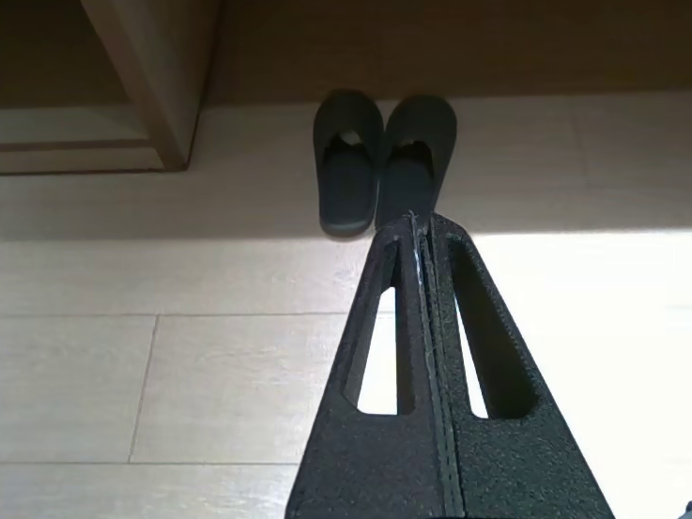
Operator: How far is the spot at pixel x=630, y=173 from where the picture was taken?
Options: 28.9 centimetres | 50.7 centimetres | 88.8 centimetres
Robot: 88.8 centimetres
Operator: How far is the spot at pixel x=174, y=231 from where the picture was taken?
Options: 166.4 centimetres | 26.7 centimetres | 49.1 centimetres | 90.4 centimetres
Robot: 90.4 centimetres
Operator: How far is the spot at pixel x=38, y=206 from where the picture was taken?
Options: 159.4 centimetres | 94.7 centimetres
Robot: 94.7 centimetres
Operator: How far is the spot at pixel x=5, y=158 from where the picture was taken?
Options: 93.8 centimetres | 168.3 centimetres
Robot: 93.8 centimetres
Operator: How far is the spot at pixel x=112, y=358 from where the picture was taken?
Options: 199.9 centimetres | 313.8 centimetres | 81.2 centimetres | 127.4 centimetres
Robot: 81.2 centimetres
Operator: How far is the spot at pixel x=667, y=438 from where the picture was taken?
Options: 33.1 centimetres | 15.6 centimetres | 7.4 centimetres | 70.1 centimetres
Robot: 70.1 centimetres
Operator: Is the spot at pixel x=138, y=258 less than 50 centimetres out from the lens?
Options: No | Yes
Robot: No
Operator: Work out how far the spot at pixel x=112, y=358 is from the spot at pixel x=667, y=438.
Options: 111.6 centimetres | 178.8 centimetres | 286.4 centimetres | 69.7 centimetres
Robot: 69.7 centimetres
